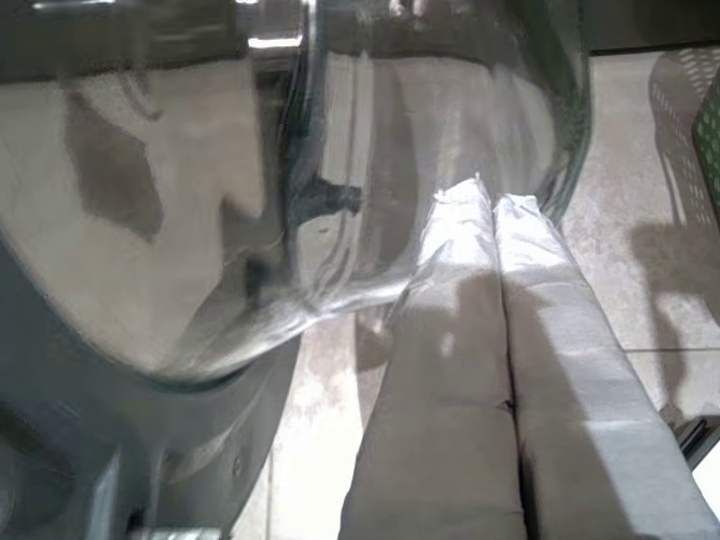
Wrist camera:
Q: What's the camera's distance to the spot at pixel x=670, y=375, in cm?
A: About 75.9 cm
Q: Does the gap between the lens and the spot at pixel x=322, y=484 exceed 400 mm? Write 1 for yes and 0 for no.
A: 1
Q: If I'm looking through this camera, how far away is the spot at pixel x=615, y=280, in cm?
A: About 79.3 cm
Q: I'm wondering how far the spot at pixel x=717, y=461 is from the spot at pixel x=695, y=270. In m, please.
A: About 0.344 m
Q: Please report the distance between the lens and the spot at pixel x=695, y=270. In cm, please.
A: About 78.8 cm
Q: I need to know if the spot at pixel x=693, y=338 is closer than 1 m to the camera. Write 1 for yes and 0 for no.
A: 1
